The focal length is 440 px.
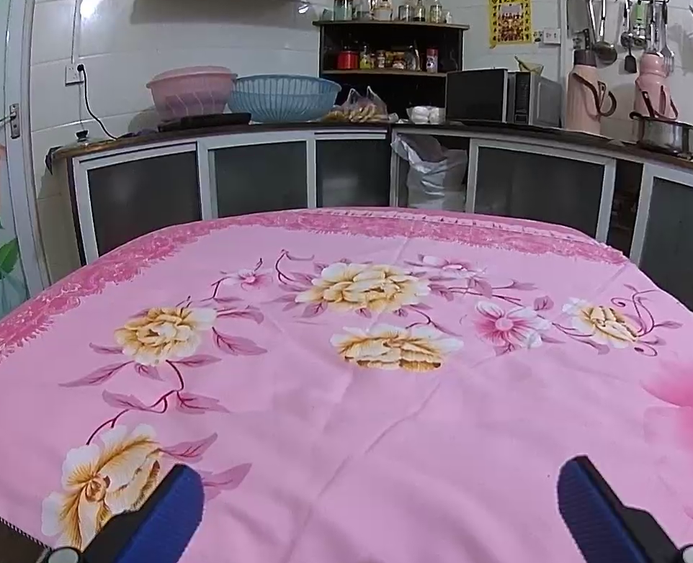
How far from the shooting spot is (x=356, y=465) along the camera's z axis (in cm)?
20.7

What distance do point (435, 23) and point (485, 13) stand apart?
11.20 inches

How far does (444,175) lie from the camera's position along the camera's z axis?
1.870 m

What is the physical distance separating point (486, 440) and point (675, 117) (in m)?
1.828

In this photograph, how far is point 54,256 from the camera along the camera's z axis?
169.5 cm

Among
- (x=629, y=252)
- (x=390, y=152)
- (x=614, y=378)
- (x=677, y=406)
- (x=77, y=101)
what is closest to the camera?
(x=677, y=406)

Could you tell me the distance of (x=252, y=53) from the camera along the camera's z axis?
80.43 inches

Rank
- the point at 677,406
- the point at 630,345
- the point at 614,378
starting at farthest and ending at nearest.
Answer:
the point at 630,345 > the point at 614,378 > the point at 677,406

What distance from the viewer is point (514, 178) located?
159.8cm

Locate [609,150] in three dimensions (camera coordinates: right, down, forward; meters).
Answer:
(0.861, -0.473, 1.255)

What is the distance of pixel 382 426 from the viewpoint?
0.241m

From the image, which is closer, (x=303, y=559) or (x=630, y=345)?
(x=303, y=559)

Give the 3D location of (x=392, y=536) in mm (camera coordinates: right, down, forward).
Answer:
(18, 108, 165)

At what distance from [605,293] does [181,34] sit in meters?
2.086

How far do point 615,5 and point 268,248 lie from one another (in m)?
2.008

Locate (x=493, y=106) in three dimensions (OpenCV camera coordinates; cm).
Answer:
(61.2, -77.0, 173.3)

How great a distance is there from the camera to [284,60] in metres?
2.167

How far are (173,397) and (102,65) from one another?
76.63 inches

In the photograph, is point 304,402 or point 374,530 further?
point 304,402

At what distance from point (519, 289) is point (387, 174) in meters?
1.727

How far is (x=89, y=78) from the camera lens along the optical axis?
156.3cm

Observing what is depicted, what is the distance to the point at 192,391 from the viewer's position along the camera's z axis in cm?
28.2

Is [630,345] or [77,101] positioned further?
[77,101]
